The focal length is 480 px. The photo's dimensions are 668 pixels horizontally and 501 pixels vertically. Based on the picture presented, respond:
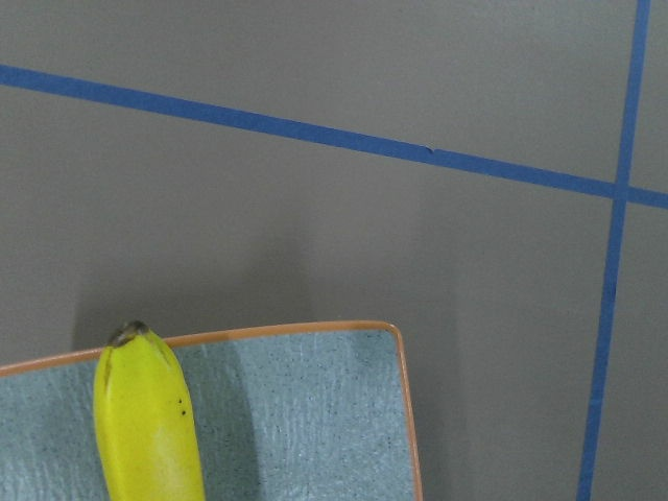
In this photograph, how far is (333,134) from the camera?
282mm

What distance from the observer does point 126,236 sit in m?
0.260

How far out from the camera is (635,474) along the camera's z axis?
1.061 feet

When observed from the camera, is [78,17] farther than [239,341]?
Yes

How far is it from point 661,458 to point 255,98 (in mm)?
355

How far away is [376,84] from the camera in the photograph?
0.942 feet

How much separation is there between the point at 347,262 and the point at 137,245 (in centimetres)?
11.6

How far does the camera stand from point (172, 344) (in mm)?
211

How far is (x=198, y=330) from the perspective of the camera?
268 mm

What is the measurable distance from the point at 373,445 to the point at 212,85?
207 mm

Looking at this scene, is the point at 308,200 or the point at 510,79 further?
the point at 510,79

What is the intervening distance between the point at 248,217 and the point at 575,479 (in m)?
0.268

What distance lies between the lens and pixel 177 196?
0.266 meters

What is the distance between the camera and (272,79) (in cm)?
27.5

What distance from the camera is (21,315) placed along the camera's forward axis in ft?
0.821

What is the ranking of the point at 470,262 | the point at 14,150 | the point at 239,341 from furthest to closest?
1. the point at 470,262
2. the point at 14,150
3. the point at 239,341

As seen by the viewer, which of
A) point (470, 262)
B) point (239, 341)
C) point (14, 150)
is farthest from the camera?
point (470, 262)

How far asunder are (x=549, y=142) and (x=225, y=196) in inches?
8.10

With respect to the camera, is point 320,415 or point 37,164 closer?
point 320,415

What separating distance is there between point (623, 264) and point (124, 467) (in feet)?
1.026

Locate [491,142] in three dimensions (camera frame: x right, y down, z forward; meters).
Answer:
(0.098, -0.069, 0.302)

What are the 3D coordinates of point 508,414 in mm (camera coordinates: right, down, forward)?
(110, 102, 305)

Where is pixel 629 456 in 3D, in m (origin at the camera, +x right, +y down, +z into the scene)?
(0.198, 0.137, 0.322)
